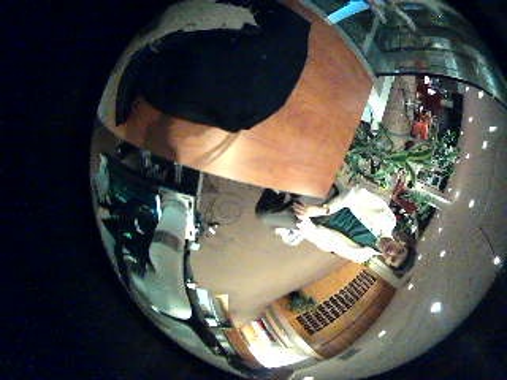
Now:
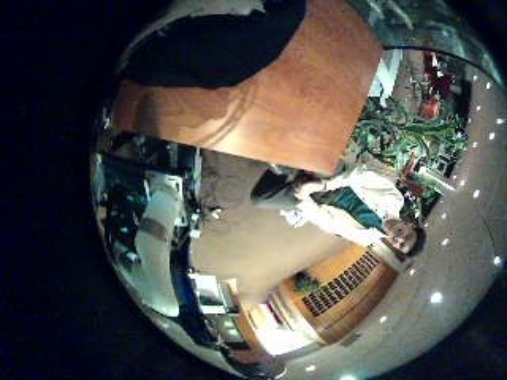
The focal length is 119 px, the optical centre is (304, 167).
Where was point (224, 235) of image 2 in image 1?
[219, 250]
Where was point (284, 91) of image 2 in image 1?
[287, 133]
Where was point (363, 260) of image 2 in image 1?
[360, 278]
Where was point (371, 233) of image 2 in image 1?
[366, 251]
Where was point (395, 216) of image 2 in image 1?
[387, 234]
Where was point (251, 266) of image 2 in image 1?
[244, 283]
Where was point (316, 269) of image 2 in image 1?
[311, 289]
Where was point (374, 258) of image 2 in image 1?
[371, 276]
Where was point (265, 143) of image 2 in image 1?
[271, 174]
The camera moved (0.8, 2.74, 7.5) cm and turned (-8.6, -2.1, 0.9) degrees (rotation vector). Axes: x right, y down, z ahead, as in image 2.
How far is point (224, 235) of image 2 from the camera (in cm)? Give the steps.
In image 1: (219, 250)
Lens distortion: too large to triangulate
Estimated depth ≈ 118.4 cm
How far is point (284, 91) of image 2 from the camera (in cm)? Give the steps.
In image 1: (287, 133)
Lens distortion: too large to triangulate
Estimated depth ≈ 23.6 cm
